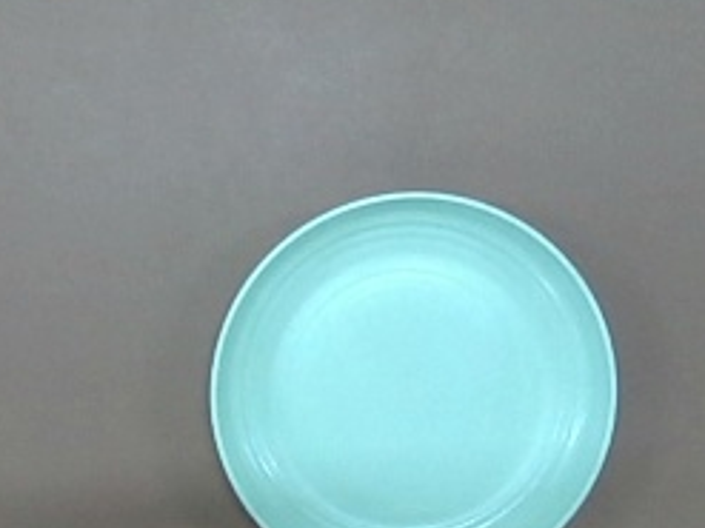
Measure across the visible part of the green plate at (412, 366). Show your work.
Physical span ~ 19.6 cm
Opposite edges: (212, 393), (615, 393)
Span in pixels = 615 - 212 = 403 px
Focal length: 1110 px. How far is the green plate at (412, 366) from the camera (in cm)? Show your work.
Depth = focal length * physical span / span in pixels = 1110 * 19.6 / 403 = 54.0 cm
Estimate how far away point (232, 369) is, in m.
0.55
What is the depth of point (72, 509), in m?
0.57
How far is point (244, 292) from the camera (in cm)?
53.8
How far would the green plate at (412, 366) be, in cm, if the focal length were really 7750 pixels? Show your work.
Depth = focal length * physical span / span in pixels = 7750 * 19.6 / 403 = 376.9 cm
